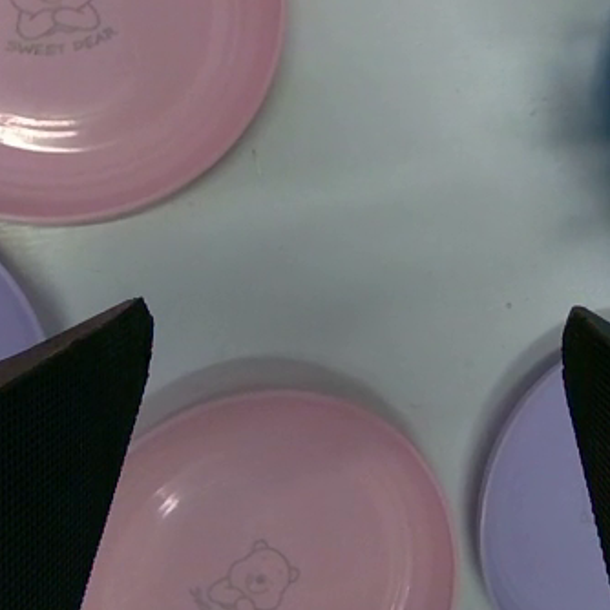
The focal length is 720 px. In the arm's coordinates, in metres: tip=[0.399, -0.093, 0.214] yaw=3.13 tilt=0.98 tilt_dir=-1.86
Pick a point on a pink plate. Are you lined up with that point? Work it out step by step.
Pink plate: pixel (44, 6)
Spot straight below the gripper: (211, 283)
Error right in the picture ≈ -0.075 m
Error up in the picture ≈ 0.120 m
Picture right, in the arm's axes = (cos(yaw), sin(yaw)) = (cos(3.13), sin(3.13)) = (-1.000, 0.012)
Picture up, in the arm's axes = (-sin(yaw), cos(yaw)) = (-0.012, -1.000)
Move = error right × picture right + error up × picture up = -0.075 × (-1.000, 0.012) + 0.120 × (-0.012, -1.000) = (0.074, -0.121) m
Target = tip + move = (0.399, -0.093) + (0.074, -0.121) = (0.473, -0.214) m
Length of the move = √(0.074² + (-0.121)²) = 0.142 m
Lined up (within 0.02 m)? 0.142 ≥ 0.02, so no
